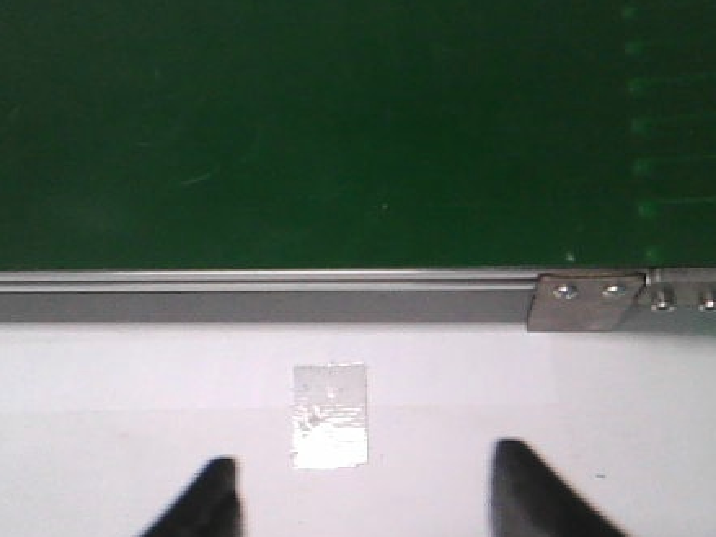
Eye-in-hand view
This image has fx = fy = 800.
Please compute the straight-line distance between pixel 565,227 and pixel 367,123. I need it in inches. Roughly is fine. Return JSON.
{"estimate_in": 3}

checking depth order, pixel 450,319 or pixel 367,123 nearer the camera? Return JSON.
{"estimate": "pixel 367,123"}

Estimate, in the real 3D scene, the distance from pixel 269,214 to pixel 421,356. I need it in inches. Roughly is fine. Return JSON.
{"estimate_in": 4}

How far does pixel 77,492 lie from the point of view of this shot? I need it in inches. Roughly is fine. Return JSON.
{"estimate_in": 13}

Estimate how far from the lens pixel 565,227 is. I need it in inches. Roughly is fine. Return JSON.
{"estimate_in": 11}

Please tell me the depth of pixel 152,203 as seen from the camera. I need it in inches. Roughly is fine. Return JSON.
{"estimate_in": 11}

depth of pixel 269,214
I need it in inches. Roughly is fine. Return JSON.
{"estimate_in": 11}

